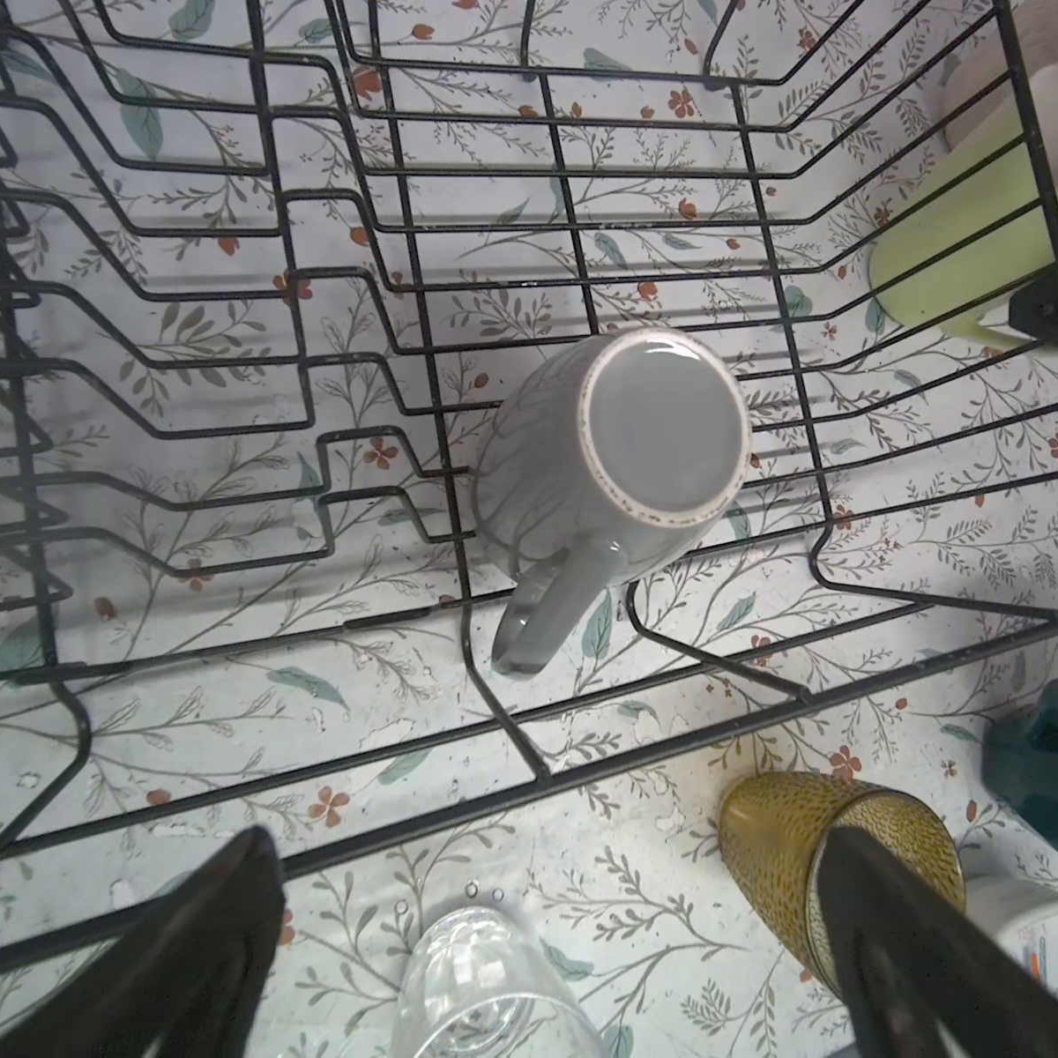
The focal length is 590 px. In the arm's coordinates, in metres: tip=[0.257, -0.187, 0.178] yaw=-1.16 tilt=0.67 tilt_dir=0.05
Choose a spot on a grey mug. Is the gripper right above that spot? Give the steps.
Grey mug: pixel (617, 450)
Spot straight below the gripper: (460, 709)
Offset right in the image ≈ 0.026 m
Offset up in the image ≈ 0.076 m
Image right, in the arm's axes = (cos(yaw), sin(yaw)) = (cos(-1.16), sin(-1.16)) = (0.399, -0.917)
Image up, in the arm's axes = (-sin(yaw), cos(yaw)) = (0.917, 0.399)
Move = offset right · image right + offset up · image up = 0.026 · (0.399, -0.917) + 0.076 · (0.917, 0.399) = (0.080, 0.006) m
Goal = tip + move = (0.257, -0.187) + (0.080, 0.006) = (0.337, -0.181) m
Length of the move = √(0.080² + 0.006²) = 0.080 m
Lined up (within 0.02 m)? 0.080 ≥ 0.02, so no
